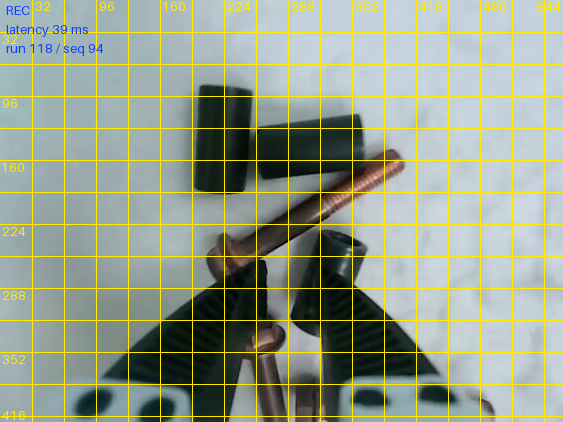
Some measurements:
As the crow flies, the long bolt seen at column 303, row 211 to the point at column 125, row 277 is 3.1 in.
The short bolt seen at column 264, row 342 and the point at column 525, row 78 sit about 4.9 in from each other.
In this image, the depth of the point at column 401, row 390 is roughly 3.0 in.
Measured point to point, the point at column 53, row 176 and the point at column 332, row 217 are 4.2 in apart.
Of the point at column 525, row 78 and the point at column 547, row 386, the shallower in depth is the point at column 525, row 78.
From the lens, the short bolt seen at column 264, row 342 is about 5.7 in away.
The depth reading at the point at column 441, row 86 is 5.1 in.
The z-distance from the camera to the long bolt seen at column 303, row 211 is 5.4 in.
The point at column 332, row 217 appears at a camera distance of 5.7 in.
